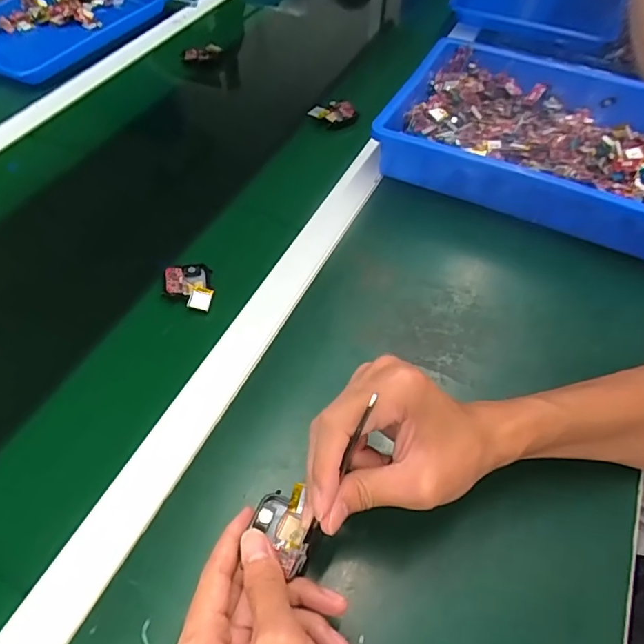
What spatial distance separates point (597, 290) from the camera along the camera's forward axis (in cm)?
48.9

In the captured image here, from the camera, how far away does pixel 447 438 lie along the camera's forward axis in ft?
0.933

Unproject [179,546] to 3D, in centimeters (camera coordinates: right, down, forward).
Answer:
(-9.6, 15.1, 33.4)

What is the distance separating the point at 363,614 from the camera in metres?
0.317

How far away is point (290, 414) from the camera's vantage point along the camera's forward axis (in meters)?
0.399

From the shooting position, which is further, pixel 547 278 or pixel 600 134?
pixel 600 134

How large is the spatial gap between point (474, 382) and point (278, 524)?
0.669ft

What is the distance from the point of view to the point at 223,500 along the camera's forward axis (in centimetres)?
35.2

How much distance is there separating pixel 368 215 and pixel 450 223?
3.65 inches

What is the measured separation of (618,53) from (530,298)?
513 mm

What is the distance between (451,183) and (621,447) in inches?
12.10

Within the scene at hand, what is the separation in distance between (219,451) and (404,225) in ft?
0.998

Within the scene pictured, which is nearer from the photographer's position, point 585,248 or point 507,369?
point 507,369

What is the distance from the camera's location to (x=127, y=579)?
318 millimetres

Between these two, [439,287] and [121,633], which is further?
[439,287]

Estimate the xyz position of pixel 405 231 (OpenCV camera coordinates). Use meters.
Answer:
(0.087, -0.096, 0.525)

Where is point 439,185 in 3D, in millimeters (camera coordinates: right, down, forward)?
(128, -149, 548)

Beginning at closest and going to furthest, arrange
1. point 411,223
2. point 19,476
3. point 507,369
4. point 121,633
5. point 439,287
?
point 121,633 < point 19,476 < point 507,369 < point 439,287 < point 411,223

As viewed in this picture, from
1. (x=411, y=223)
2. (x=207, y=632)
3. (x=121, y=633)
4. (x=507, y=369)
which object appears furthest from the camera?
(x=411, y=223)

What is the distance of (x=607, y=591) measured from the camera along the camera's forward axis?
1.075 ft

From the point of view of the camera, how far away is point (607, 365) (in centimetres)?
43.5

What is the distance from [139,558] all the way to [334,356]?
21.0cm

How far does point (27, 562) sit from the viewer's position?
12.89 inches
